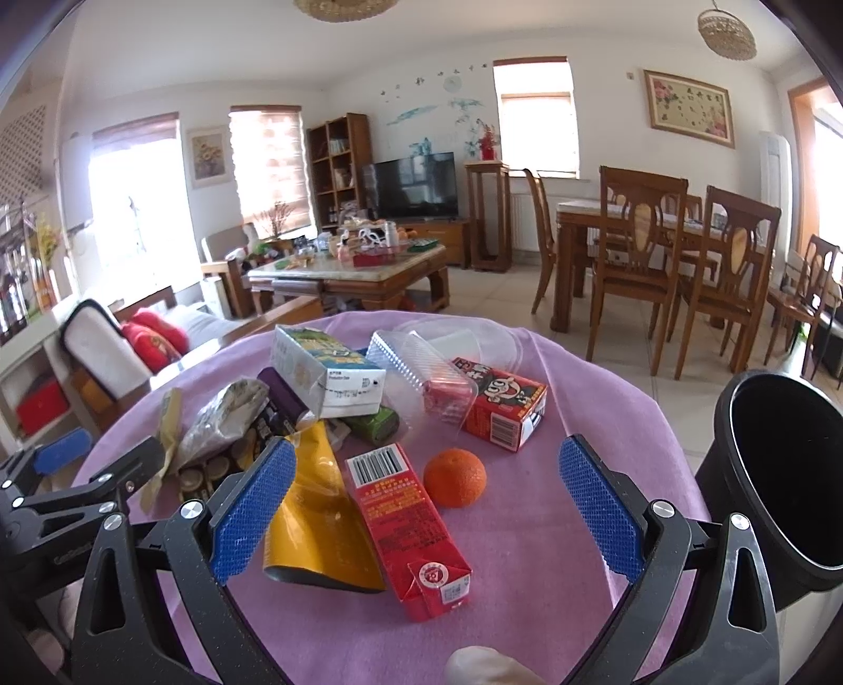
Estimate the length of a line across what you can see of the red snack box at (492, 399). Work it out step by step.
True span ≈ 5.0 cm
Edges: (480, 438), (503, 370)
Span in the image = sqrt((503 - 480)^2 + (438 - 370)^2) = 72 px
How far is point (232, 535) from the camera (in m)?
0.061
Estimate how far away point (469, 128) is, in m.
2.843
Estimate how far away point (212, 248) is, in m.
2.656
